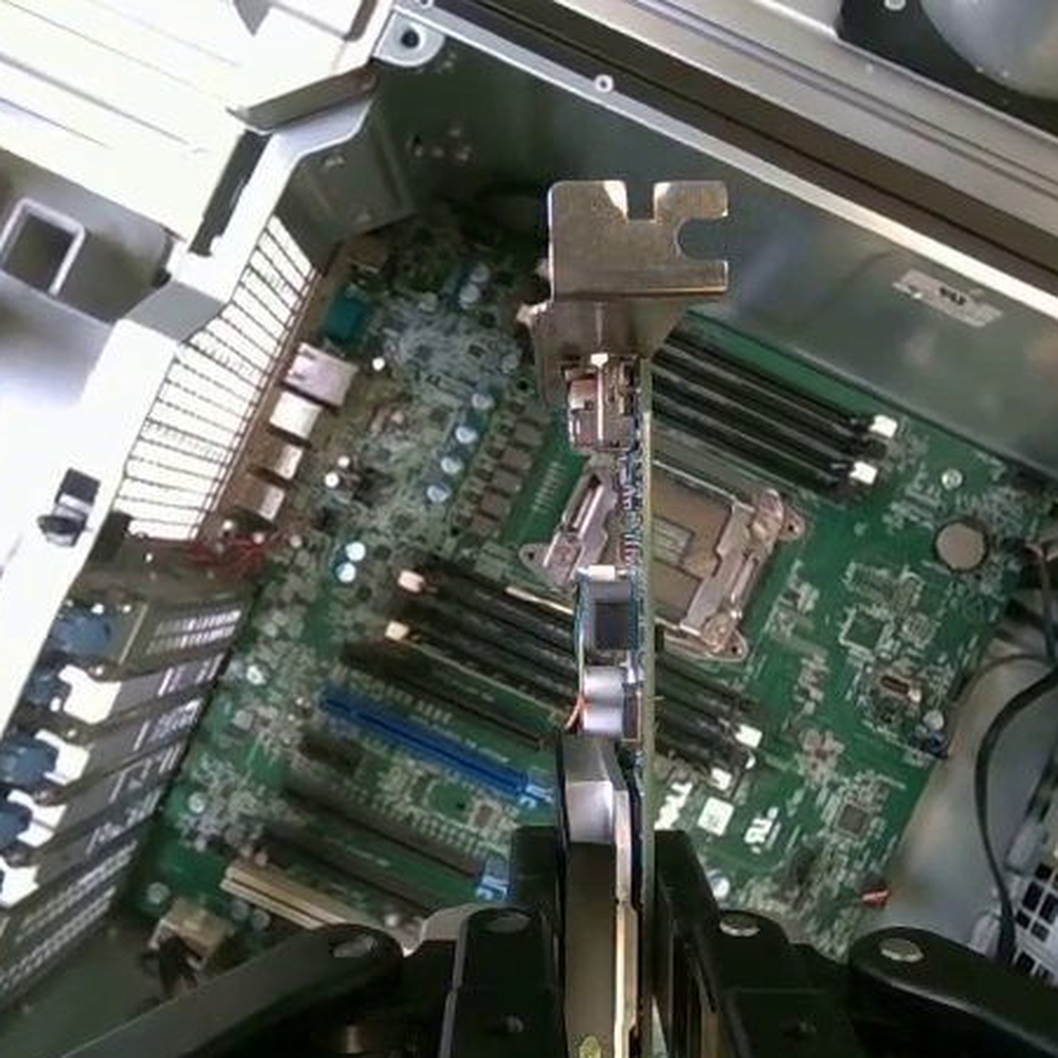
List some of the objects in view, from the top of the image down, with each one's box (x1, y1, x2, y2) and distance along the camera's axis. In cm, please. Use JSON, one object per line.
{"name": "green motherboard", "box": [136, 216, 1046, 955], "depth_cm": 38.2}
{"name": "black cable", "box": [141, 934, 197, 999], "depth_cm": 33.7}

